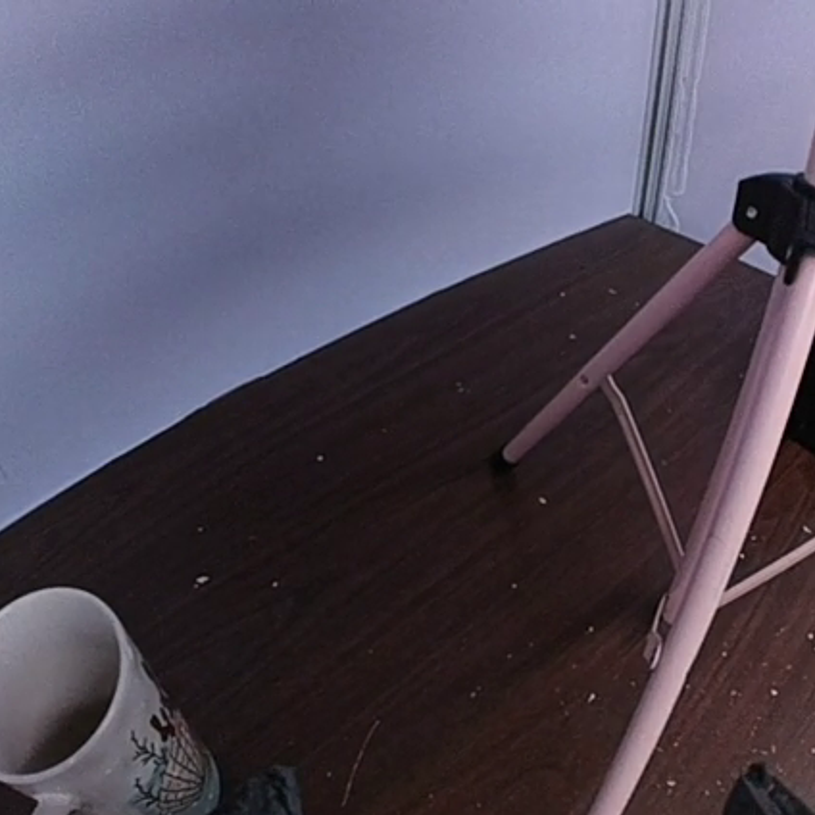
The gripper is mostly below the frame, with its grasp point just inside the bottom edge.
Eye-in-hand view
Prompt: What horizontal-and-vertical displacement aligns the gripper with the stand leg seen at (729, 245), in inches? Reply in plain English.
Response: Needs 3.5 inches right and 2.8 inches up to point at the stand leg seen at (729, 245).

Prompt: How far left/right must the TCP travel to sit in line with the beige mug, in inches? Tell me briefly.
Response: Maybe 8.9 inches left.

Prompt: How far must I push the gripper forward so the fingertips line up with the beige mug, in inches? Tell me briefly.
Response: 4.6 inches.

Prompt: How far away along the pointing direction is the stand leg seen at (729, 245) from the gripper fingertips, in inches? Tell me briefly.
Response: Around 8.0 inches forward.

